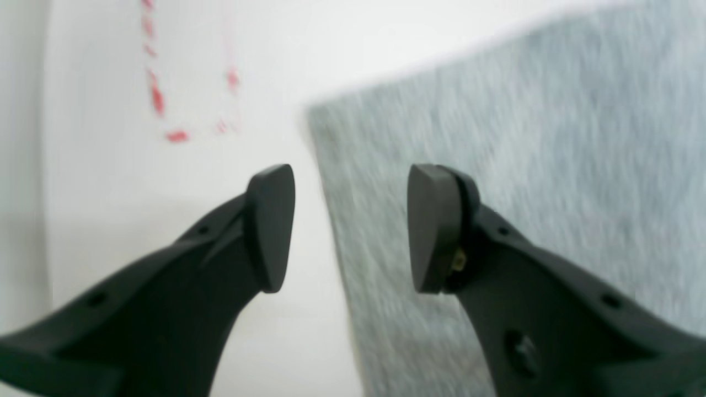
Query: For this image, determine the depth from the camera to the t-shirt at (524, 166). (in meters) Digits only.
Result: 0.179
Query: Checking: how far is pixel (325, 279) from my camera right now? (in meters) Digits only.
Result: 0.211
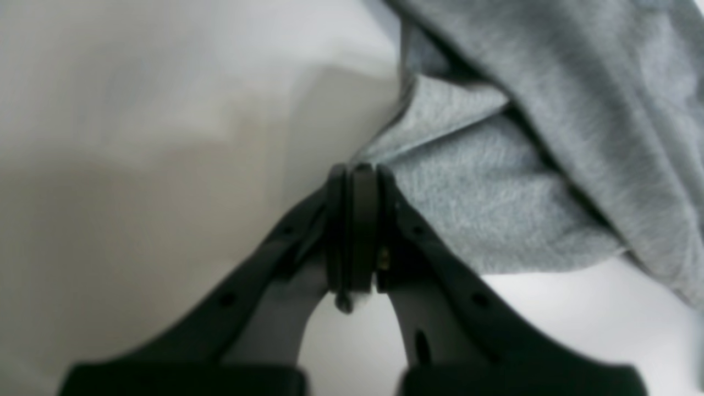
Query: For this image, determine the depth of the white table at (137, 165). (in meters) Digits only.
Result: 0.112
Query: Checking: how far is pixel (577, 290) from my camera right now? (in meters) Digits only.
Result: 0.170
